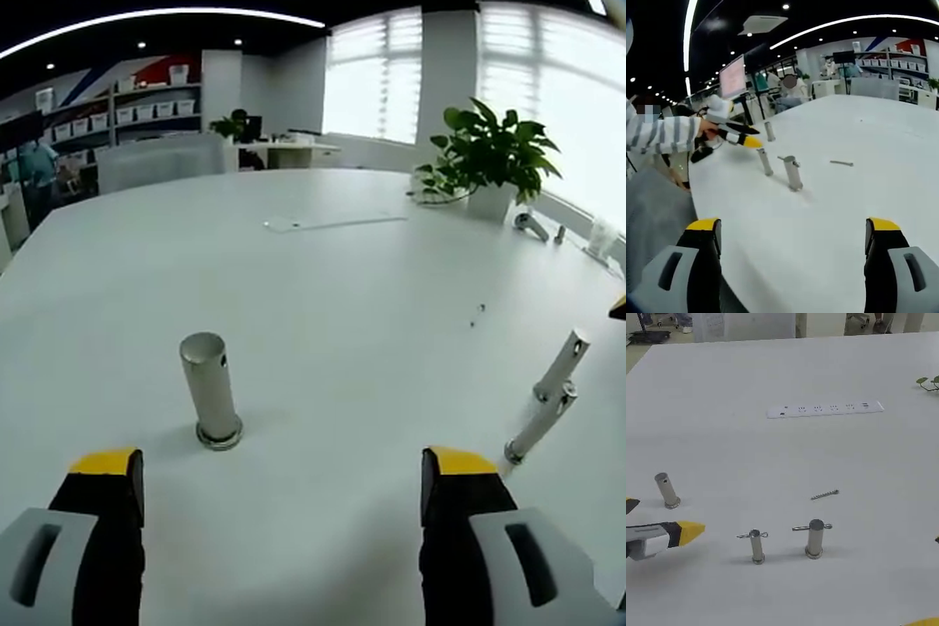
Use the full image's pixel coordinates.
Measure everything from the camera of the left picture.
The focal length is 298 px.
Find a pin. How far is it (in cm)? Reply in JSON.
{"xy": [212, 388], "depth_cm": 12.5}
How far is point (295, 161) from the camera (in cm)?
300.1
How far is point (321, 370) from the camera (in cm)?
19.8
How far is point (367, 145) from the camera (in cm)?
281.4
